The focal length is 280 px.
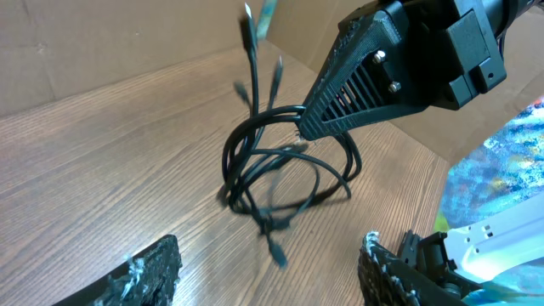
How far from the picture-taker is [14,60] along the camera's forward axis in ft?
1.573

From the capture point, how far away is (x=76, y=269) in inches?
15.41

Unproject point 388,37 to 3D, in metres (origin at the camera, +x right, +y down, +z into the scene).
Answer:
(0.066, -0.066, 0.156)

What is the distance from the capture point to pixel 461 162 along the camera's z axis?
895mm

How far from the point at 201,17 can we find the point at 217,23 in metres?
0.071

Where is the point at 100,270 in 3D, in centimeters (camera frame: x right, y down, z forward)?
(-25.2, 17.1, 39.9)

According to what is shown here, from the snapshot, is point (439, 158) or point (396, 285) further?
point (439, 158)

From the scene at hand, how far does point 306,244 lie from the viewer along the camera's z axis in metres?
0.535

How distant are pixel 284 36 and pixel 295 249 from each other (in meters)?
0.805

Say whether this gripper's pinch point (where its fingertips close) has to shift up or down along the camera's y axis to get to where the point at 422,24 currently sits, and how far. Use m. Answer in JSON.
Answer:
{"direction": "up", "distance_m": 0.105}

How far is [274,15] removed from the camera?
101.8 centimetres

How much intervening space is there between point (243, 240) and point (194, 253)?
0.292ft

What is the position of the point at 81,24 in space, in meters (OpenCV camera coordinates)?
(-0.371, -0.250, 0.528)

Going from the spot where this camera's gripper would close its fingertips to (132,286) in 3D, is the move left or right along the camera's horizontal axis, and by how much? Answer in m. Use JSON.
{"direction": "left", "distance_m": 0.032}

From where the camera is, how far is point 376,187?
708mm

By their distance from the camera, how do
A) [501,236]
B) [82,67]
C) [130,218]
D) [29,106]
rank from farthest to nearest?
[82,67], [29,106], [130,218], [501,236]

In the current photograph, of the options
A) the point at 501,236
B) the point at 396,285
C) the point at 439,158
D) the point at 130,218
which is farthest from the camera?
the point at 439,158

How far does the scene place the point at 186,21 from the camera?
28.66 inches

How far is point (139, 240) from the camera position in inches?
17.51

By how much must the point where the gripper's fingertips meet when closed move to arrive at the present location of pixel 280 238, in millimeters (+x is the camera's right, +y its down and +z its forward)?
(14, 128, 431)

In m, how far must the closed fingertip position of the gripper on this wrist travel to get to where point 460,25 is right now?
0.144

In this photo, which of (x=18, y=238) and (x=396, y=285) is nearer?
(x=396, y=285)

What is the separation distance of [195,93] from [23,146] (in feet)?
1.212

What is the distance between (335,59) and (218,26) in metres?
0.763

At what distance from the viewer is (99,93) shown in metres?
0.624

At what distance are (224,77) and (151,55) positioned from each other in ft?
0.672
